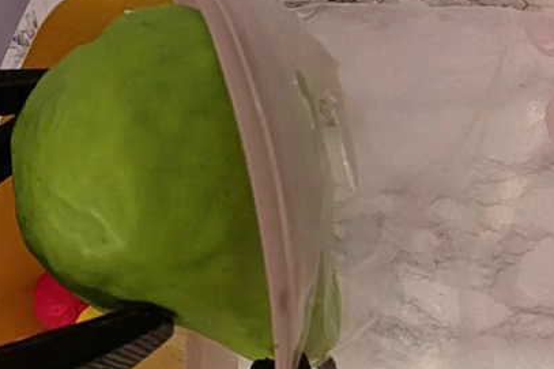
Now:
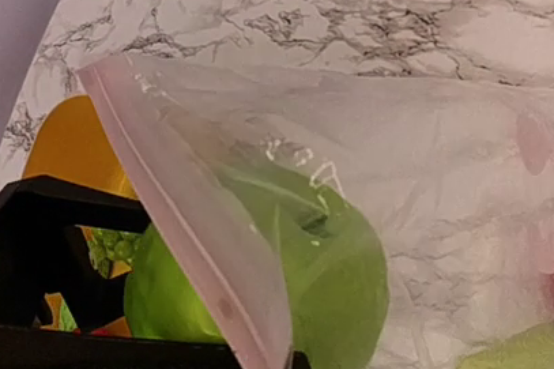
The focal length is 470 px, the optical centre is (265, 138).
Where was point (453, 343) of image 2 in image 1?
[498, 308]
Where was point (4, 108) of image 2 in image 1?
[12, 17]
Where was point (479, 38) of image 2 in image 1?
out of view
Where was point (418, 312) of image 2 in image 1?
[460, 267]
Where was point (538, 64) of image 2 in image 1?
out of view
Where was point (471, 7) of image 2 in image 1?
out of view
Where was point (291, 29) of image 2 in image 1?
out of view
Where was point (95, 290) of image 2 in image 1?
moved
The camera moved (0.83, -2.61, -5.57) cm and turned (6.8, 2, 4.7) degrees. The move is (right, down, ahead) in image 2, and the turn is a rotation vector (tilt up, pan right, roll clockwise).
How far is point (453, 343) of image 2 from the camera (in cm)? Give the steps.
In image 1: (498, 308)
Lens distortion: too large to triangulate
Depth by eye ≈ 30.6 cm
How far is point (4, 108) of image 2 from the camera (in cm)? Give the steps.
In image 1: (12, 17)
Lens distortion: too large to triangulate
Depth by eye ≈ 72.6 cm
